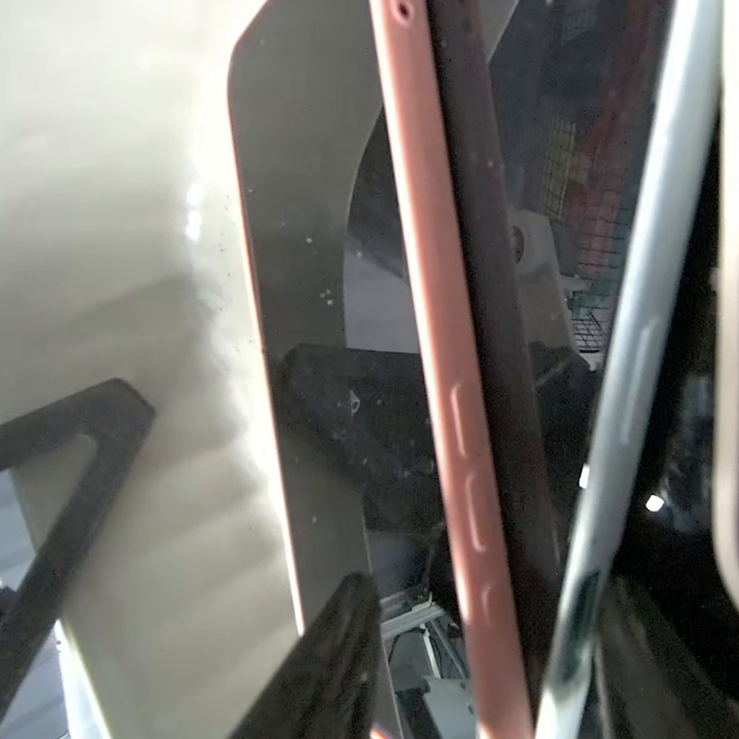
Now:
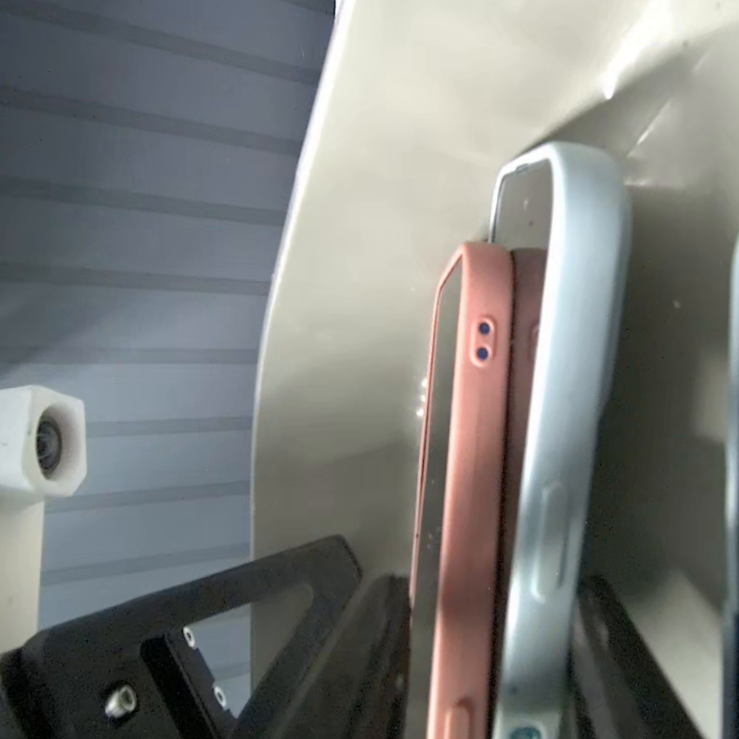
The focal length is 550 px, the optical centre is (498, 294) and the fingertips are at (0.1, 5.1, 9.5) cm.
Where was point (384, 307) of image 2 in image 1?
[112, 105]
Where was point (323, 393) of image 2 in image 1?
[51, 223]
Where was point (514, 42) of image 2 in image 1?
out of view
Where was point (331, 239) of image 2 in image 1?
out of view
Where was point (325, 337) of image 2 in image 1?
[35, 148]
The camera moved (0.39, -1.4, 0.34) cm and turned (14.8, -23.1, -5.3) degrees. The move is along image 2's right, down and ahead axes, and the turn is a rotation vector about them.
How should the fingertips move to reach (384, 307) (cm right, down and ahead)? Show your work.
In image 1: (112, 105)
Lens distortion: small, but non-square pixels can throw off triangulation
Depth by eye ≈ 17.3 cm
Right of the camera = (x - centre x) · depth / focal length = (384 - 498) · 17.3 / 550 = -3.6 cm
Down from the camera = (y - centre y) · depth / focal length = (307 - 294) · 17.3 / 550 = 0.4 cm
From the fingertips = (right, down, depth) - fingertips = (-3.6, 0.4, 17.3) - (0.1, 5.1, 9.5) = (-3.7, -4.7, 7.8) cm
Between the fingers? no
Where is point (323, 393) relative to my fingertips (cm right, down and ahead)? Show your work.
In image 1: (51, 223)
Lens distortion: small, but non-square pixels can throw off triangulation
Depth by eye ≈ 18.4 cm
Right of the camera ≈ -5.9 cm
Down from the camera ≈ 3.1 cm
From the fingertips = (right, down, depth) - fingertips = (-5.9, 3.1, 18.4) - (0.1, 5.1, 9.5) = (-6.0, -2.0, 8.9) cm
Between the fingers? no
